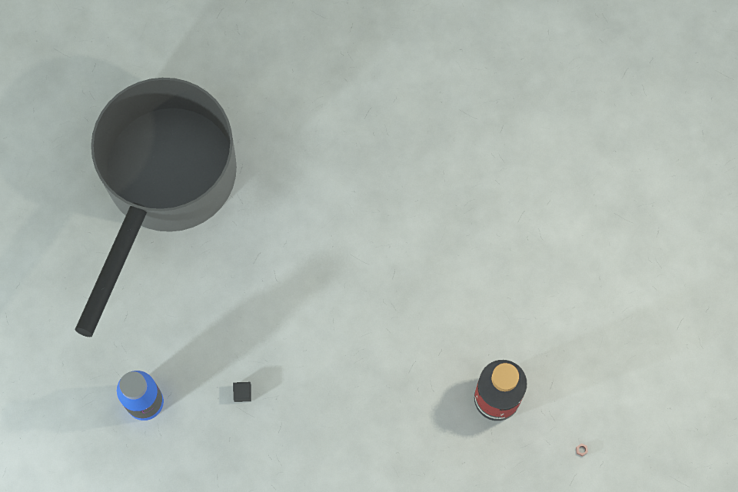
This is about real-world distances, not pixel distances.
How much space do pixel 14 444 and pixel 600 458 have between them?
702 millimetres

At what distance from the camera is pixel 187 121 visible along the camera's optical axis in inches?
83.26

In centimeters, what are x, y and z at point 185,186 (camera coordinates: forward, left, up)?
(209.1, 22.9, 7.4)

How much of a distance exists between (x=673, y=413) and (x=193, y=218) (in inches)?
24.71

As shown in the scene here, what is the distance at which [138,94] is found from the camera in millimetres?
2058

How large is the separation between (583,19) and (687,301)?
0.391 metres

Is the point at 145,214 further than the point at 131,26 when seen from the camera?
No

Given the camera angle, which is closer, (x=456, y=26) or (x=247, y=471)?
(x=247, y=471)

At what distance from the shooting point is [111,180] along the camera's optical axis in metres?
2.093

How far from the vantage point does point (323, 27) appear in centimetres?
215.4

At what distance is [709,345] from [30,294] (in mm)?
832

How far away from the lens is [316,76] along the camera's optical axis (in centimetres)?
213.6

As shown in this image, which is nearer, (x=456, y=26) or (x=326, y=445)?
(x=326, y=445)

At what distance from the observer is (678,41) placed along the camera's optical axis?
214.9cm

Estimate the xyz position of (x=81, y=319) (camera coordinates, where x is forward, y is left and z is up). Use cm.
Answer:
(192.4, 33.1, -8.4)

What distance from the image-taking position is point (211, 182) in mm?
2092

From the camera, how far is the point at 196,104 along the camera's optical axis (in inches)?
82.27

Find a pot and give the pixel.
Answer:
[158, 168]
